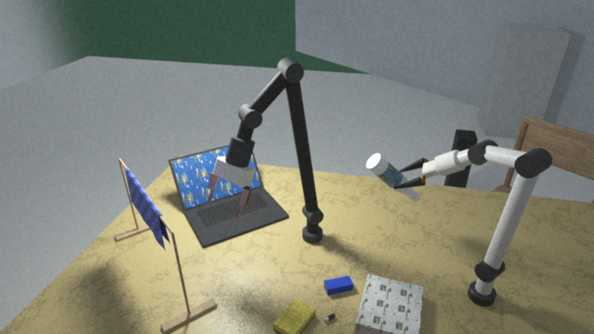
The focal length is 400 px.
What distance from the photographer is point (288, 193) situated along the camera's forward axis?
1.697 metres

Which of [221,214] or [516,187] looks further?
[221,214]

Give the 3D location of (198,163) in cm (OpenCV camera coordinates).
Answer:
(-39.9, -1.5, 161.3)

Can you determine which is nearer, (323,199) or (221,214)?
(221,214)

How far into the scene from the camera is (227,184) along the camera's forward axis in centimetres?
165.0

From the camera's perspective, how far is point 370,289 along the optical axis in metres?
1.182

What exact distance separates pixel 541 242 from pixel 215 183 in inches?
45.79

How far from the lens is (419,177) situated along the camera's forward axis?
123.5 centimetres

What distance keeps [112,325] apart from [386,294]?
78.8cm

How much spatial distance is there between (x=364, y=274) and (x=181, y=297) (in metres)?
0.579

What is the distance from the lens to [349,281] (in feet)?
4.035

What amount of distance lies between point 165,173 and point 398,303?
1194mm

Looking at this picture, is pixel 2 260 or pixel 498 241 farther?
pixel 2 260

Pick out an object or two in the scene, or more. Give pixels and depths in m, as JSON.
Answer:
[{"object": "bottle", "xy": [390, 175], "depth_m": 1.301}, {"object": "block", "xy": [338, 285], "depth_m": 1.216}, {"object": "sponge", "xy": [294, 318], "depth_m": 1.110}, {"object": "box", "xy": [389, 307], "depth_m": 1.125}]

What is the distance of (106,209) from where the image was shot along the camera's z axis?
2693mm

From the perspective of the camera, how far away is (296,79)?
1090 mm

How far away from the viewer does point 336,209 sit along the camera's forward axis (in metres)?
1.593

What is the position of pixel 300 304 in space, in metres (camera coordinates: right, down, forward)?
(0.011, 0.398, 1.151)
